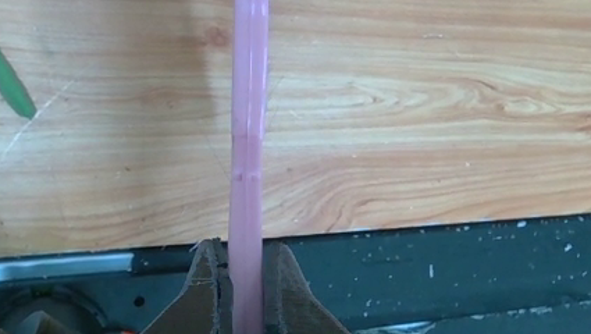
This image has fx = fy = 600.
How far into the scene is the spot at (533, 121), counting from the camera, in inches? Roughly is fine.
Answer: Roughly 16 in
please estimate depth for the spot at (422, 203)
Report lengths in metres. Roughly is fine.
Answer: Roughly 0.39 m
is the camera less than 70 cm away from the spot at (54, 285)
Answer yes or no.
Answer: Yes
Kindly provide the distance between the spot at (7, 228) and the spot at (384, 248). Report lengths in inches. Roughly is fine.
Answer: Roughly 9 in
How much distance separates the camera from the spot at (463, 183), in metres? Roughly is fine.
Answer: Roughly 0.39 m
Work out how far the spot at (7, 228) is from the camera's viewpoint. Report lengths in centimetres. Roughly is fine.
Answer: Roughly 31 cm
